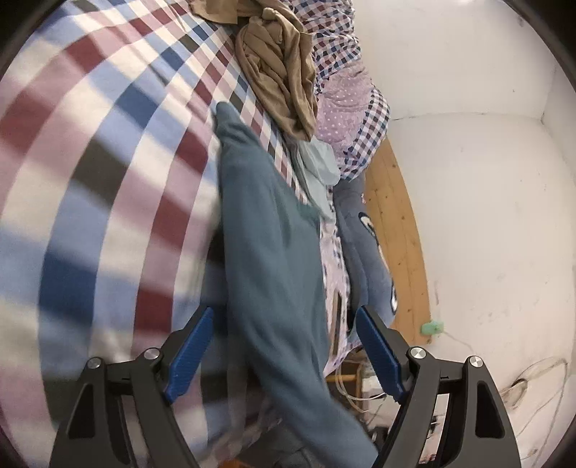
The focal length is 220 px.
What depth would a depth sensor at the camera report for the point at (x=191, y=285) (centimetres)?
~12.0 cm.
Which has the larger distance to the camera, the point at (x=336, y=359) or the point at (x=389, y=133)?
The point at (x=389, y=133).
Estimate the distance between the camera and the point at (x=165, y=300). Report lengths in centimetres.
~10.1 cm.
